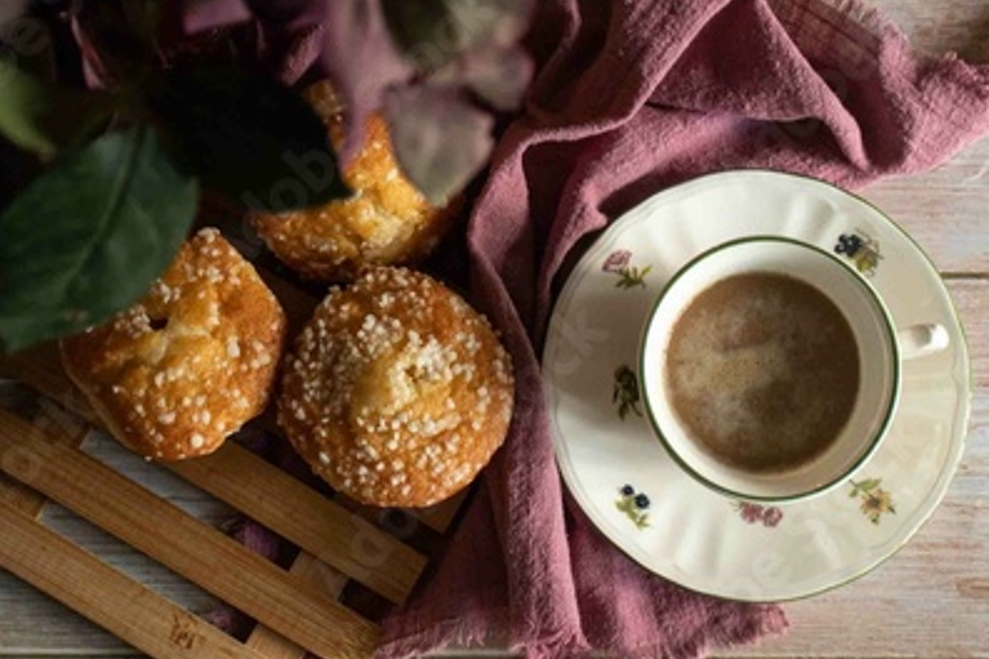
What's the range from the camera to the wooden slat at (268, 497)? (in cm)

78.1 cm

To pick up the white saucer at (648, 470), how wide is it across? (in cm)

14.9 cm

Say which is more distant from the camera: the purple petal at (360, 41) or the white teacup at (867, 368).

the white teacup

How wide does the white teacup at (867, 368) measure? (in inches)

3.5 in

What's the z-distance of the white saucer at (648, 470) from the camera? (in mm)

769 mm

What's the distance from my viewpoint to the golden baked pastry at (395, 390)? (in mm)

732 mm

